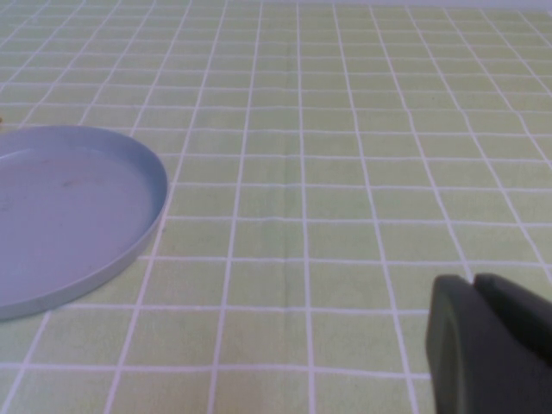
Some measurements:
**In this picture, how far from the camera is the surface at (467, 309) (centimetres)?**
I'd say 9.7 centimetres.

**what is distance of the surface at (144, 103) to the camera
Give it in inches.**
It's roughly 21.5 inches from the lens.

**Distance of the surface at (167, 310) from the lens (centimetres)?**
It's roughly 32.0 centimetres from the lens.

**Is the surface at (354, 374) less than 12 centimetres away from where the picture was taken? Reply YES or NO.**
NO

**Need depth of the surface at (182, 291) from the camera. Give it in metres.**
Depth: 0.333 metres.

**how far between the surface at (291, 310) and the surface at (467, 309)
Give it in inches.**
Roughly 9.0 inches in a straight line.

